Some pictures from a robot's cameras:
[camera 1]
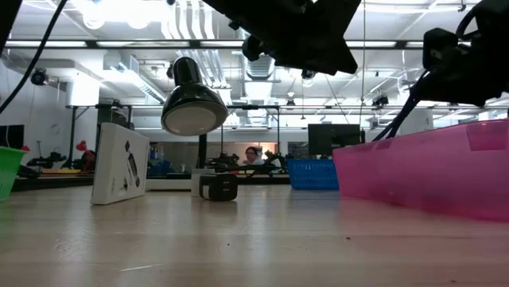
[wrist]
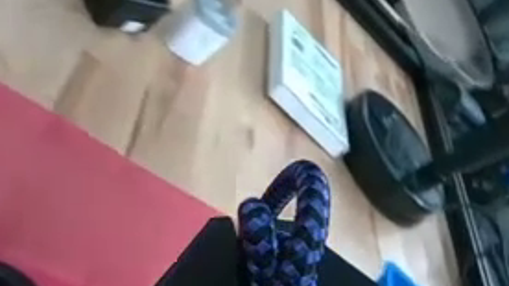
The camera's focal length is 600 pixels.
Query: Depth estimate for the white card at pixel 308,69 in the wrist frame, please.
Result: approximately 503 millimeters
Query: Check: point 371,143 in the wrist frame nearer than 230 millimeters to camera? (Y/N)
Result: N
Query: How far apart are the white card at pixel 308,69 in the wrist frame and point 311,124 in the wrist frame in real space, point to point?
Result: approximately 56 millimeters
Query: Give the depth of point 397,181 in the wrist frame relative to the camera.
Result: approximately 497 millimeters
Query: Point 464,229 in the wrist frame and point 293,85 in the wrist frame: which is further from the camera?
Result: point 464,229 in the wrist frame
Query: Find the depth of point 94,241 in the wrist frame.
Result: approximately 232 millimeters
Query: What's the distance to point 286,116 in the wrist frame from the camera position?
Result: approximately 471 millimeters
